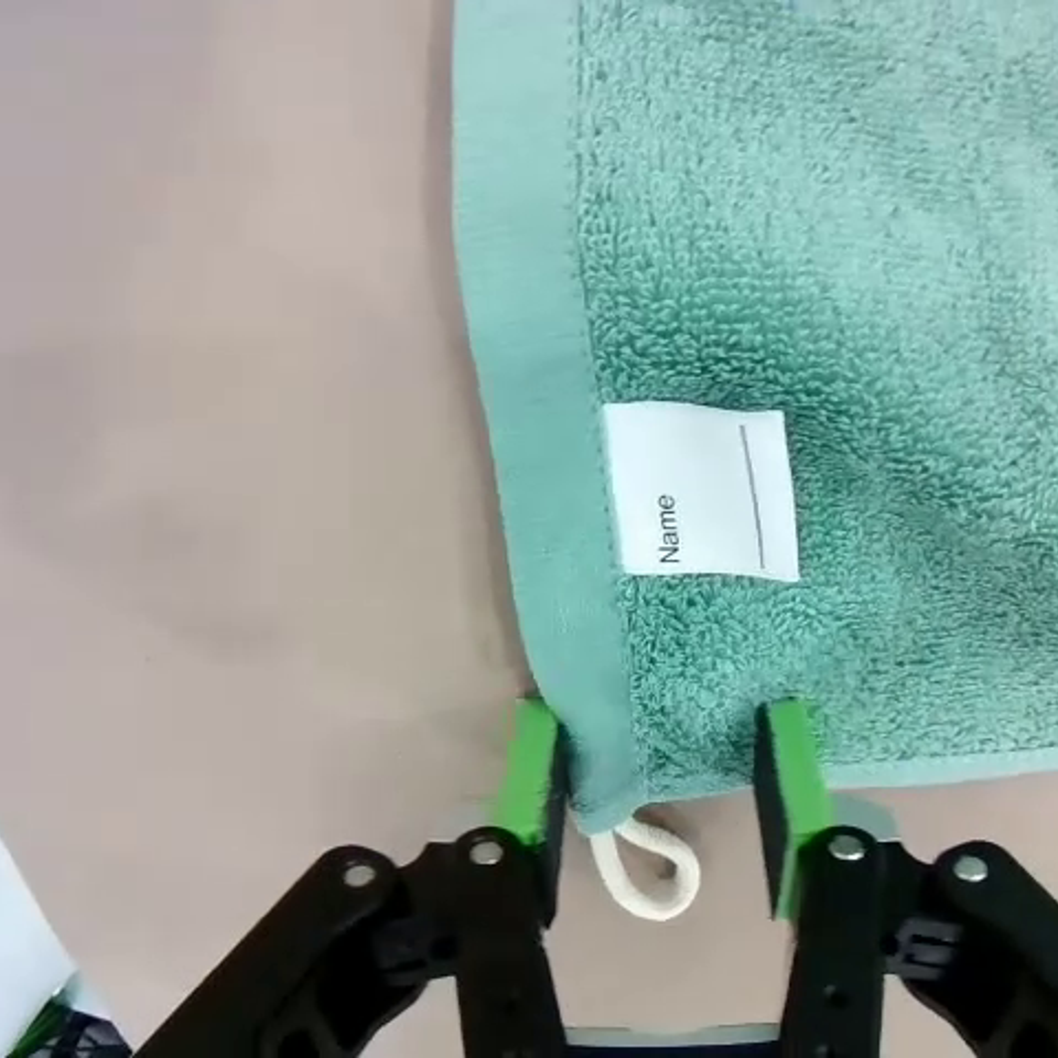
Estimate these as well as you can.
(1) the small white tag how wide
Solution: About 29 mm
